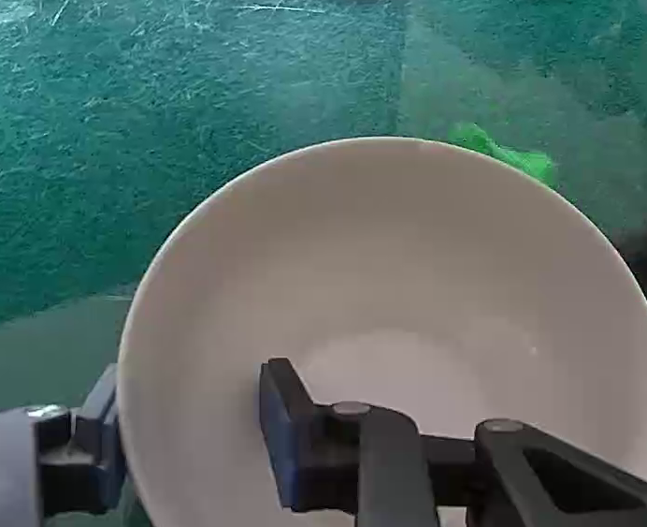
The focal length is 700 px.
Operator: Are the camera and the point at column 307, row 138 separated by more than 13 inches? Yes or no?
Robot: No
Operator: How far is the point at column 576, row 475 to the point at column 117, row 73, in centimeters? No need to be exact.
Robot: 21 centimeters
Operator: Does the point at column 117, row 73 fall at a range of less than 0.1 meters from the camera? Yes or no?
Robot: No
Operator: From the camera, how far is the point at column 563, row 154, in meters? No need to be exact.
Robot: 0.23 meters
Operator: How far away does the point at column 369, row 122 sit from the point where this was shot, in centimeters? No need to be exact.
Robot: 23 centimeters
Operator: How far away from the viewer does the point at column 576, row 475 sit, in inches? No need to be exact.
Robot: 3 inches
